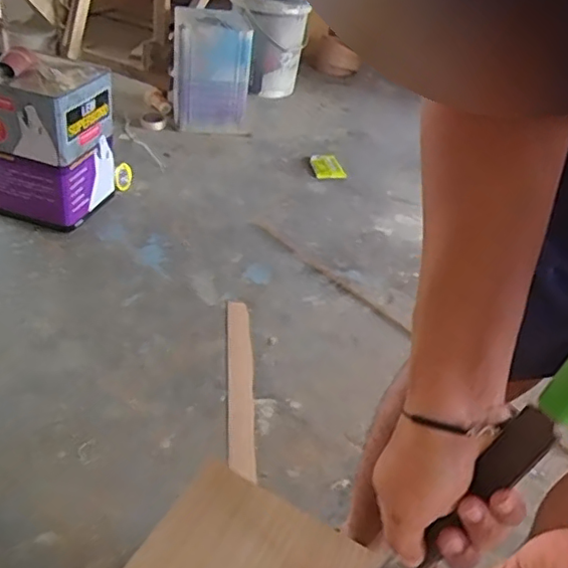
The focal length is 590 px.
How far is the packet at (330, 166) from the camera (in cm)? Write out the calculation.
Edges: (309, 167), (343, 167)
Real size ≈ 10.9 cm
Size in the image = 343 − 309 = 34 px
Distance from the camera = focal length × real size ÷ size in the image = 590 × 10.9 ÷ 34 = 189.1 cm
